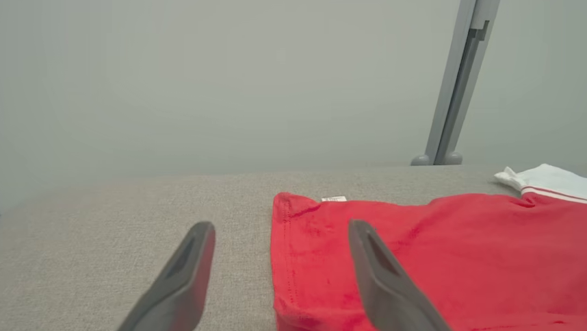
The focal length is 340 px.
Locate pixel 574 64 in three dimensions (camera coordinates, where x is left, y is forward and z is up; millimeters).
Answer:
(-552, 671, 198)

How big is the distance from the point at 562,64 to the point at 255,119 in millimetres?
610

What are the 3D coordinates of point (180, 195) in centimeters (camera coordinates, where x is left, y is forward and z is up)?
(12.5, 36.7, -3.4)

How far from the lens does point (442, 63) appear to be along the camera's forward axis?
653 millimetres

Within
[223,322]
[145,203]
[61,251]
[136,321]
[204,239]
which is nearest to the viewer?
[136,321]

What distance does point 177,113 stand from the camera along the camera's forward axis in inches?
24.96

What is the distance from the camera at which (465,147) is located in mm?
743

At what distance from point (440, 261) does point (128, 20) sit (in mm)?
578

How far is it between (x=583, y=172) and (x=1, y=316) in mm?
630

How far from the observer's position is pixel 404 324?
0.067 meters

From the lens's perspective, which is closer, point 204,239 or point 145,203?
point 204,239

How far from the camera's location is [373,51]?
62.7 cm

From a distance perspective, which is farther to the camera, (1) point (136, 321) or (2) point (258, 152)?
(2) point (258, 152)

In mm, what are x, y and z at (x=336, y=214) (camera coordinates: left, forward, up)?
(-40, 306, -45)

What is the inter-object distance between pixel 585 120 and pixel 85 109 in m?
1.020

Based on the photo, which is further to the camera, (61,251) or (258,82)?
(258,82)

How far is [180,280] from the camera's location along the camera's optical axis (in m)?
0.075

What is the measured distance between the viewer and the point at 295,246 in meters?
0.275

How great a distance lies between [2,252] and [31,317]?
0.375 feet

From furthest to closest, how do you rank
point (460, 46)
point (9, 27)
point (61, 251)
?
point (460, 46) → point (9, 27) → point (61, 251)

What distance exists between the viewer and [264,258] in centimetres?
26.8

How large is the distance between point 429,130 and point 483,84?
0.129 meters

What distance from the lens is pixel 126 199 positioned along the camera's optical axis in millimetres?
364
